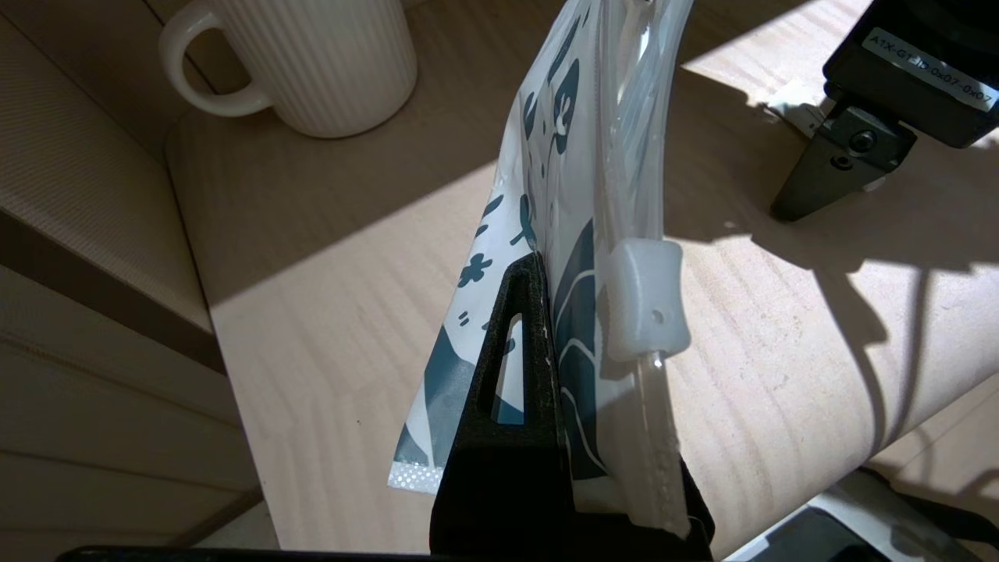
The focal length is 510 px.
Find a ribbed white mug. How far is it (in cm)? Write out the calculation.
Pixel: (320, 62)
Edges: (163, 69), (417, 69)
Size in pixels = 417 - 163 = 254 px
Physical size ≈ 12.6 cm
Distance = focal length · physical size / size in pixels = 510 · 12.6 / 254 = 25.3 cm
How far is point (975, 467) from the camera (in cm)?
86.3
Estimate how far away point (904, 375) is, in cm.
20.8
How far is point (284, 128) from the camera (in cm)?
30.5
